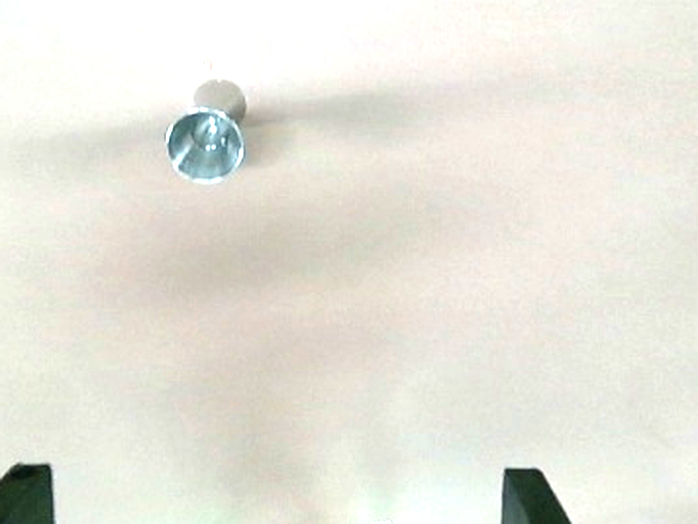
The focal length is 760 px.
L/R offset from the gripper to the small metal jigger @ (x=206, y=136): 7 cm left
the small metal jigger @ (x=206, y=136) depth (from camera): 48 cm
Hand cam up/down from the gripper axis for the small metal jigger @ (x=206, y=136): up
